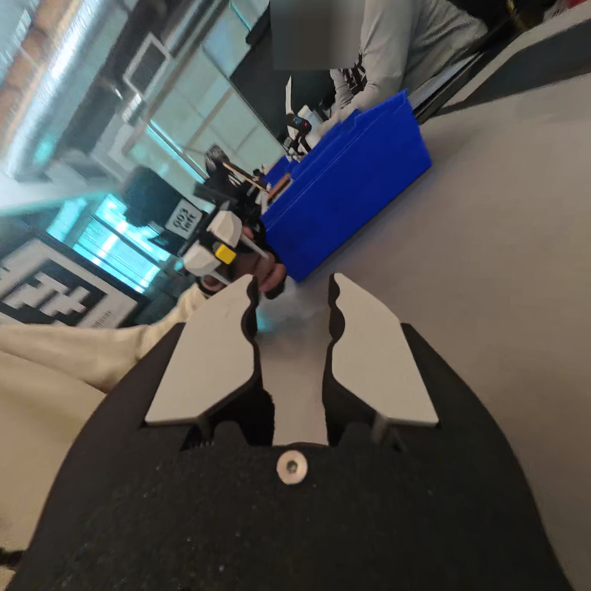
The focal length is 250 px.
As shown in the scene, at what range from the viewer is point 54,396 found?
1.175 ft

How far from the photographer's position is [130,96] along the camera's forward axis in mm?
3586

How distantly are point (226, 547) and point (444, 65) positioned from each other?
136.2 cm

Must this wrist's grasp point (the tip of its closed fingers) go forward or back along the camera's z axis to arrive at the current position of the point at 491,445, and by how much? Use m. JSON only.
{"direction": "back", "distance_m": 0.087}

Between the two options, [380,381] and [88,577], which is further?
[380,381]

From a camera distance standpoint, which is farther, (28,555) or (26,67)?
(26,67)

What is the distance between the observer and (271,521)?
0.139ft

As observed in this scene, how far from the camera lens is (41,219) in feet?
12.200

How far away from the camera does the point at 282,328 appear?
1.187ft

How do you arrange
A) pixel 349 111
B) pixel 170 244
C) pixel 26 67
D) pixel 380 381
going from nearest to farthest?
pixel 380 381 → pixel 349 111 → pixel 170 244 → pixel 26 67

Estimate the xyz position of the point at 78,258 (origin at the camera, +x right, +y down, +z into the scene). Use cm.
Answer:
(-57.1, -9.7, 65.2)

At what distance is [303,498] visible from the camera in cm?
4.5

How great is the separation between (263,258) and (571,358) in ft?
0.851

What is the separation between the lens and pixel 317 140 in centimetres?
106.7

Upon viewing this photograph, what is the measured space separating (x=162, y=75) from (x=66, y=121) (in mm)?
1439

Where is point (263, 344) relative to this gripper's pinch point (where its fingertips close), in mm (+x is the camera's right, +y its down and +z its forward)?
(-48, 83, 230)

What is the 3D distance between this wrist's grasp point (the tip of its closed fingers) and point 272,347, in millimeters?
223

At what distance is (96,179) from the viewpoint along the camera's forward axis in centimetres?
393.1

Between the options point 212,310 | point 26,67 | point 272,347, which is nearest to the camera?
point 212,310

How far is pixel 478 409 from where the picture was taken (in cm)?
6.4

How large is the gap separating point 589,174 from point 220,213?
0.292m

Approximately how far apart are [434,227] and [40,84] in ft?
12.985

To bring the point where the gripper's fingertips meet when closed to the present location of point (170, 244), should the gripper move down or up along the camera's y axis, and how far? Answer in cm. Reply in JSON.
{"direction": "up", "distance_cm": 25.0}

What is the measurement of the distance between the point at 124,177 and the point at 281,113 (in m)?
3.180

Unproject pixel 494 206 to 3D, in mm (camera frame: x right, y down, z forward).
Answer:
(176, -79, 220)

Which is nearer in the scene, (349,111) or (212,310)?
(212,310)

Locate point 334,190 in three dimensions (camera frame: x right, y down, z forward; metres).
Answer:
(0.054, -0.147, 0.348)
